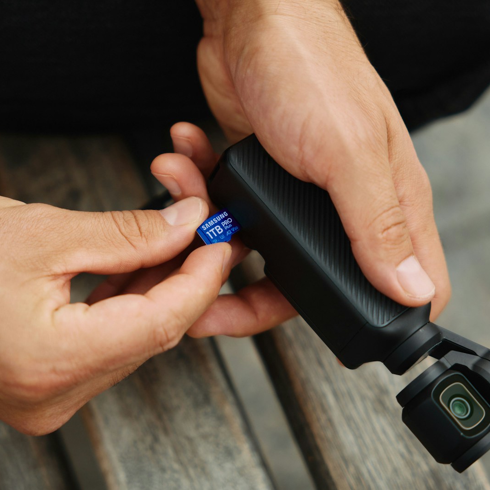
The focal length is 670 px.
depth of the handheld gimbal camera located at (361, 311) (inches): 9.0
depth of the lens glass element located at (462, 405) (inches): 8.7
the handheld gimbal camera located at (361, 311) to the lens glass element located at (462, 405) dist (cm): 4.4
